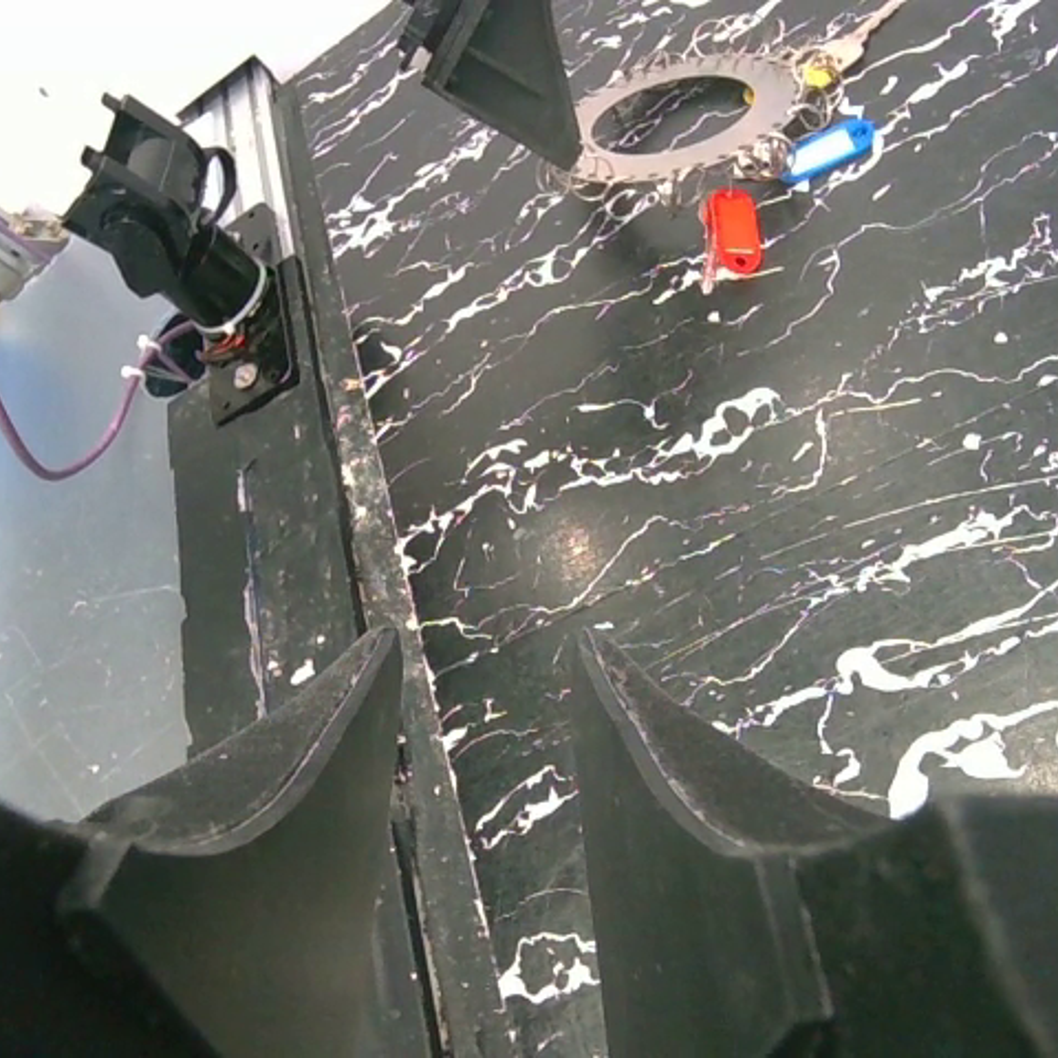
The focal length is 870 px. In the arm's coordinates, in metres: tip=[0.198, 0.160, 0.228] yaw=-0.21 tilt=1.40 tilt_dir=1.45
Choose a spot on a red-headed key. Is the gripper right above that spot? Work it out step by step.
Red-headed key: at (728, 210)
Spot straight below the gripper: (759, 846)
Offset right in the image ≈ 0.036 m (measured in the arm's xy plane; from this camera angle, the point appears left of the landing spot)
Offset up in the image ≈ 0.294 m
Image right, in the arm's axes = (cos(yaw), sin(yaw)) = (cos(-0.21), sin(-0.21)) = (0.978, -0.208)
Image up, in the arm's axes = (-sin(yaw), cos(yaw)) = (0.208, 0.978)
Move = offset right · image right + offset up · image up = 0.036 · (0.978, -0.208) + 0.294 · (0.208, 0.978) = (0.096, 0.280) m
New position = tip + move = (0.198, 0.160) + (0.096, 0.280) = (0.294, 0.440) m
Distance to move = √(0.096² + 0.280²) = 0.296 m
Lined up (within 0.02 m)? 0.296 ≥ 0.02, so no
